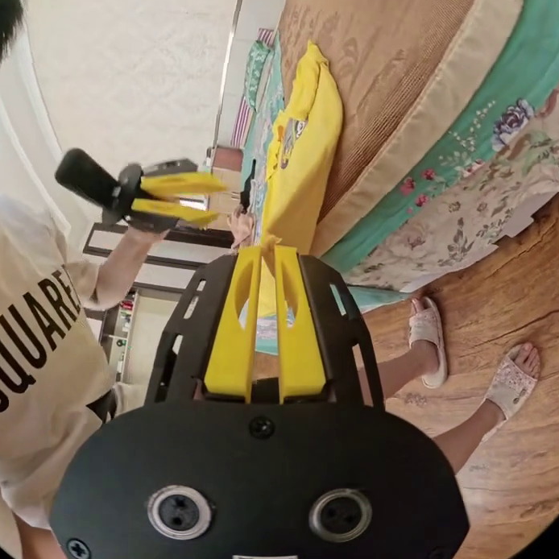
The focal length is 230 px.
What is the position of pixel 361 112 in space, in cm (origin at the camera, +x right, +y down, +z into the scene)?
(13.0, -24.5, 27.2)

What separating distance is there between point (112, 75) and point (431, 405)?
3.721m

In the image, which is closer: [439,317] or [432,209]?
[432,209]

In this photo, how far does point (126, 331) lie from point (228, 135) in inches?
152.46

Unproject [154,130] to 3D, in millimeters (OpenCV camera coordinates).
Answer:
(-1585, -1860, 2213)

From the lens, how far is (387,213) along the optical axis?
0.341 metres

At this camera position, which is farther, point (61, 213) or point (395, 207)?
point (61, 213)

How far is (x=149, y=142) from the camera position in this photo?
237.1 centimetres

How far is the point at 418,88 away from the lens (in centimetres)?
17.4

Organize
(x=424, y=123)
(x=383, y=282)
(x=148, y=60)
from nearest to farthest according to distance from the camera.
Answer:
(x=424, y=123) < (x=383, y=282) < (x=148, y=60)

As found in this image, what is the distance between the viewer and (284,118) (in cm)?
79.3

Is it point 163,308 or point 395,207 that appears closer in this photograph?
point 395,207

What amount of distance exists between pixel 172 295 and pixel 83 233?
2394mm

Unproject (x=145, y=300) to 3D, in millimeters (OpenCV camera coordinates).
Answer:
(-2646, 466, 4050)

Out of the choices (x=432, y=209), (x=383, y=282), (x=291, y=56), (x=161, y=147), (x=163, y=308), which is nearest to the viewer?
(x=432, y=209)

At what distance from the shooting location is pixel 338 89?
39.3cm

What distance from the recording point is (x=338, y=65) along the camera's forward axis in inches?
15.44

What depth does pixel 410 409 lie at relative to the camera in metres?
0.889

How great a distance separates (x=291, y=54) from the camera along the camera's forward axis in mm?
822

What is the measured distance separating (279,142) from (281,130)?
5.8 cm

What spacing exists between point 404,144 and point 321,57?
508 mm

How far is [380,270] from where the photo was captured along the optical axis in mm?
514

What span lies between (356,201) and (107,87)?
10.155 feet
